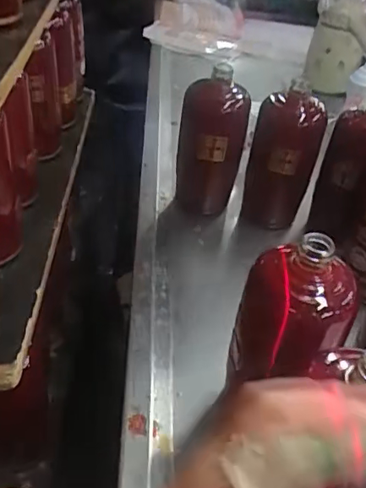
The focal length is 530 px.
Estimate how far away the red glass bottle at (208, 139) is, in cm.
68.9
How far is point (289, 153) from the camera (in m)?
0.644
